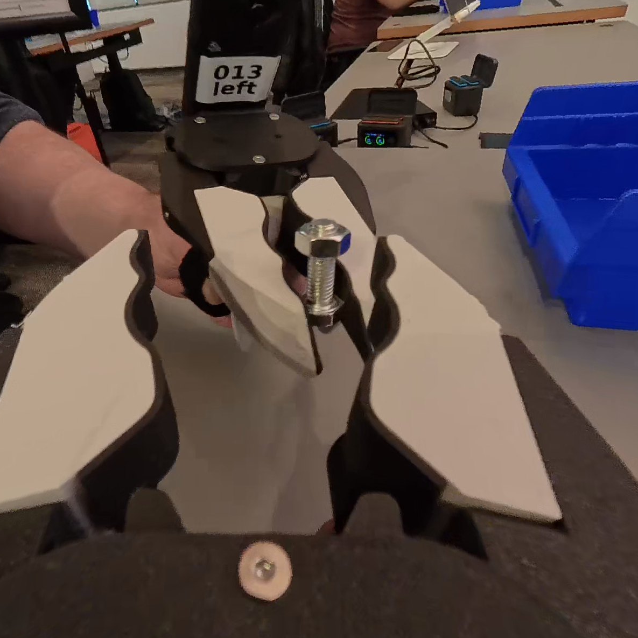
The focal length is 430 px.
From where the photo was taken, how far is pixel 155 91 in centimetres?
421.3

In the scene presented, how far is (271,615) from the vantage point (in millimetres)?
49

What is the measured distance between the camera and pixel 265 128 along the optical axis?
0.690 ft

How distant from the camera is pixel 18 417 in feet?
0.216

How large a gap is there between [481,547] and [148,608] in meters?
0.041

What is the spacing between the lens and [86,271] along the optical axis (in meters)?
0.097

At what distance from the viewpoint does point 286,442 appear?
0.810ft

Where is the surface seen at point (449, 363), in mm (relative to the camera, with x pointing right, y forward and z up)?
(23, 87, -7)

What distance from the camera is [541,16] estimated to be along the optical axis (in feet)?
4.688

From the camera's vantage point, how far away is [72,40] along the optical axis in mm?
2058

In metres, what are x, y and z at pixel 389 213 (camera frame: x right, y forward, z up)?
(0.067, 0.440, 0.110)

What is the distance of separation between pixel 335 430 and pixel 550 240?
0.186m

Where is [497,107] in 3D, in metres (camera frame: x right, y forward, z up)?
(0.326, 0.826, 0.406)

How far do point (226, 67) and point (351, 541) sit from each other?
202 millimetres

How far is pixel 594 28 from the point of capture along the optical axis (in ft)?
4.295
